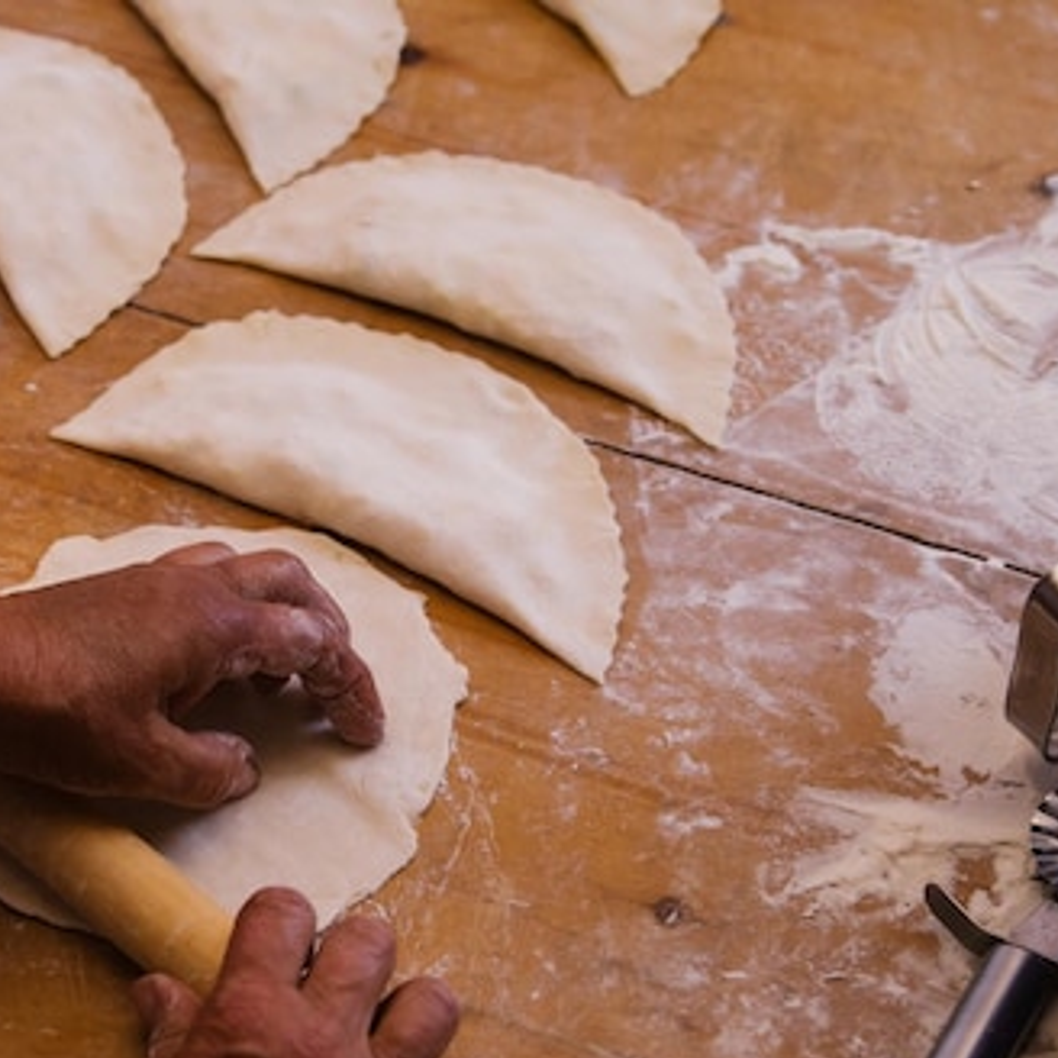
From the viewpoint of this photo, the flattened dough circle is 97.9 centimeters away.
A straight line from the flattened dough circle at (301, 759) to the small wooden rolling pin at (133, 901) would be 9.8 centimeters long.
Checking the raw dough at (385, 462) against the small wooden rolling pin at (133, 901), the one with less depth is the small wooden rolling pin.
In camera coordinates, pixel (8, 782) has a depth of 93.9 centimeters.
The raw dough at (385, 462) and pixel (895, 233) sit about 23.9 centimeters from each other.
The real-world distance between pixel (614, 724) and pixel (8, 782) is approximately 20.9 centimeters.
When pixel (614, 724) and pixel (895, 233) are compared by distance to the camera, the closer is pixel (614, 724).
